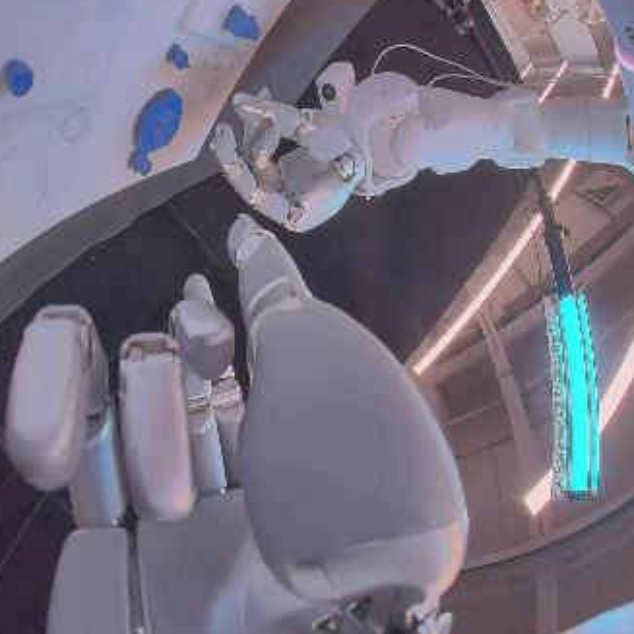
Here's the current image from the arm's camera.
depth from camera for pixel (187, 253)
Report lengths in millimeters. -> 876
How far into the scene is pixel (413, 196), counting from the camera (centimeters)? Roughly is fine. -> 99
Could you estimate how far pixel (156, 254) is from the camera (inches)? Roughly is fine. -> 31
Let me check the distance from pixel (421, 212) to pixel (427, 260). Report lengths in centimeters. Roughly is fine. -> 18
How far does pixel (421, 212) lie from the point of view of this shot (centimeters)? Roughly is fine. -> 102
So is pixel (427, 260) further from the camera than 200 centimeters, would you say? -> no
